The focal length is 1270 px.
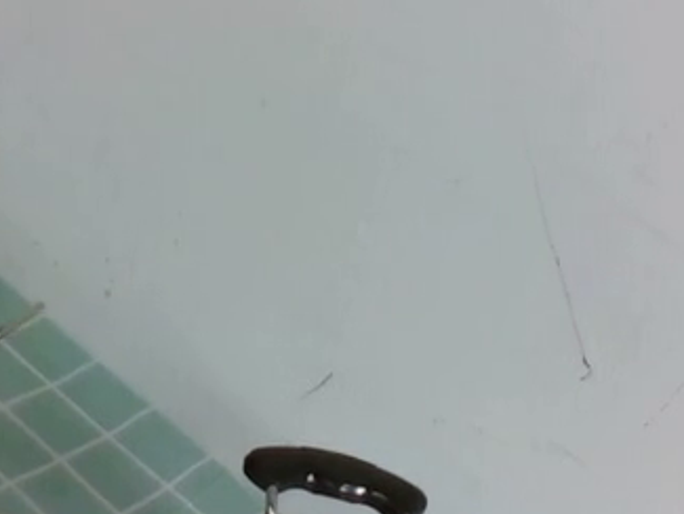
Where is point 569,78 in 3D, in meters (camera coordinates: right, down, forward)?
(0.099, -0.077, 0.574)

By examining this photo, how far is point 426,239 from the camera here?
0.634 m

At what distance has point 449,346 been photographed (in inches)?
25.29

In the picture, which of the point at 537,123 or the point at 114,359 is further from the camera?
the point at 114,359

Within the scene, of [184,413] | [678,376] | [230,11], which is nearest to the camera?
[678,376]

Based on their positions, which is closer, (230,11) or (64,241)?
(230,11)

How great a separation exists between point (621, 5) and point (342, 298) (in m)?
0.207

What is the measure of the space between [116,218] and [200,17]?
135 mm

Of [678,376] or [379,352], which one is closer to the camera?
[678,376]

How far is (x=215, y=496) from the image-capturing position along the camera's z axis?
71.3 centimetres

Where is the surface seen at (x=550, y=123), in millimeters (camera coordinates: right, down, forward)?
(93, -59, 584)

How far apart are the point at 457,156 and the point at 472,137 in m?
0.012

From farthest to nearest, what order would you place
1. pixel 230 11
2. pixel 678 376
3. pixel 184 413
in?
pixel 184 413, pixel 230 11, pixel 678 376

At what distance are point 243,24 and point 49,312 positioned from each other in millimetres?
238

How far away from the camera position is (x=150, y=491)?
2.282ft

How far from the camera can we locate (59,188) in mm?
756

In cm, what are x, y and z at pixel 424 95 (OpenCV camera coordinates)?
(3.8, -7.6, 61.4)

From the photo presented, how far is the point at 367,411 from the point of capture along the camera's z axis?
0.679 m

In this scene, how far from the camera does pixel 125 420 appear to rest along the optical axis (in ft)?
2.411

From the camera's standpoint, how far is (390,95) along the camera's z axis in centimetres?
62.3

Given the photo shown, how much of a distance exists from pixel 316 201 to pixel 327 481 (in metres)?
0.184

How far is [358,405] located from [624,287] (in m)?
0.164

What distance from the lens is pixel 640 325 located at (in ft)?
1.924
